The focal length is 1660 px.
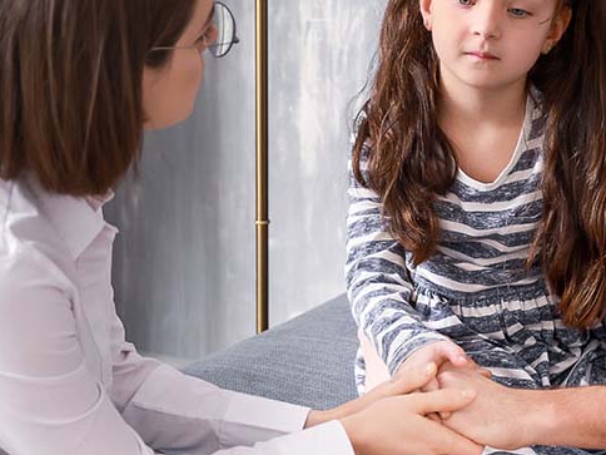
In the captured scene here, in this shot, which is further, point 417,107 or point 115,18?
point 417,107

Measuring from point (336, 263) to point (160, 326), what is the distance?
1.57ft

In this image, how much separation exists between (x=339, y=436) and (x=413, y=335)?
0.28 m

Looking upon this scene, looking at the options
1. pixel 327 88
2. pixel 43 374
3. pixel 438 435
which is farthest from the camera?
pixel 327 88

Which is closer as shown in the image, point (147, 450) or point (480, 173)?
point (147, 450)

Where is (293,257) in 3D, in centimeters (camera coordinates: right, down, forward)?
(-2, 6, 337)

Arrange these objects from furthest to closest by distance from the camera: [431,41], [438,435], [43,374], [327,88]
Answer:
1. [327,88]
2. [431,41]
3. [438,435]
4. [43,374]

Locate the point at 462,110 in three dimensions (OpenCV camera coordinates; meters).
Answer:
(0.19, -0.14, 1.94)

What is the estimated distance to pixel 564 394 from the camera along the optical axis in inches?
68.2

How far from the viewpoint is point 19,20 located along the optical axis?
1.43 m

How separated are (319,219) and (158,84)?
5.95 ft

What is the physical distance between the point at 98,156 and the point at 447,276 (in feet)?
1.96

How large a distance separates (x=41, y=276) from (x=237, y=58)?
1943mm

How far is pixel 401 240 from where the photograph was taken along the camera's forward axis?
192 cm

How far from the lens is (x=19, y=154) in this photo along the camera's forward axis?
1.45m

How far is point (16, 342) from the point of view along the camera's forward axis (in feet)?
4.56

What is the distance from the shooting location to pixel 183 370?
215 cm

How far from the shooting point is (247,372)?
223 centimetres

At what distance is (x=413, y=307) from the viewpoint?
76.3 inches

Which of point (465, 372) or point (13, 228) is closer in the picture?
point (13, 228)

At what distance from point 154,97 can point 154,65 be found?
0.10 feet

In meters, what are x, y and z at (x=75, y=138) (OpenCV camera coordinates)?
(-0.19, -0.08, 1.44)

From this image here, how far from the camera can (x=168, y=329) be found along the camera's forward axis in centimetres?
357
